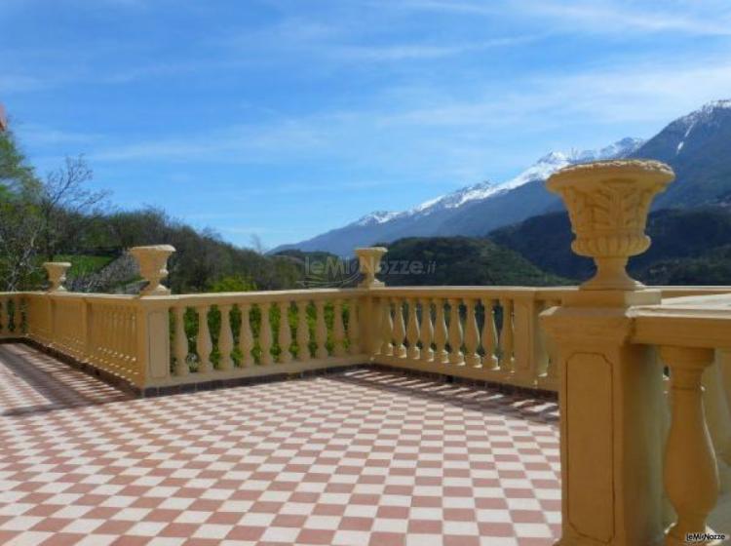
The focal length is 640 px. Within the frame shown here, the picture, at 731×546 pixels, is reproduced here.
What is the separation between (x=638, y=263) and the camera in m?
17.7

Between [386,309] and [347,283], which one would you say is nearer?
[386,309]

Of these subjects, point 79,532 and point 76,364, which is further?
point 76,364

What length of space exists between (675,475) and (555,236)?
25296mm

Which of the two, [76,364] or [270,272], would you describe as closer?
[76,364]

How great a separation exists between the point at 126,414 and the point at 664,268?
13.5 meters

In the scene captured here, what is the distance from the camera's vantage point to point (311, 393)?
20.0 feet

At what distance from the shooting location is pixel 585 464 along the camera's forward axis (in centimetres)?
197

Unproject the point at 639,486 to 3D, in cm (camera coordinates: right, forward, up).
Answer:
(82, 191, -63)

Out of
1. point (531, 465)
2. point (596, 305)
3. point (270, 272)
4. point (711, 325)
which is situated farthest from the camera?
point (270, 272)

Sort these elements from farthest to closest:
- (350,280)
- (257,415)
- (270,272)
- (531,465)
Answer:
(270,272)
(350,280)
(257,415)
(531,465)

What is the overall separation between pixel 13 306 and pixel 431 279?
9548mm

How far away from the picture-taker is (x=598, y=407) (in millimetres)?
1937

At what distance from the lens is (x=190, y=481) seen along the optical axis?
3.52 m

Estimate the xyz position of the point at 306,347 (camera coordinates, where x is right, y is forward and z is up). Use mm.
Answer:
(-647, 7062, -818)

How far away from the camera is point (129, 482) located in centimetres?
353

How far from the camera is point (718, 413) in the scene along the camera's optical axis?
222 centimetres

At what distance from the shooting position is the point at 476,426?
4609 mm

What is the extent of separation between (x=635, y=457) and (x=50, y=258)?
1787 centimetres

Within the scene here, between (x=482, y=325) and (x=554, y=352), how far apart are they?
910mm

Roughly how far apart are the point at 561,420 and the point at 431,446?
2.20 metres

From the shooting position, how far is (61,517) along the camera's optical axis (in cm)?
302

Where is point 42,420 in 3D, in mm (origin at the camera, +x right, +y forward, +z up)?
(-2591, 5164, -1184)
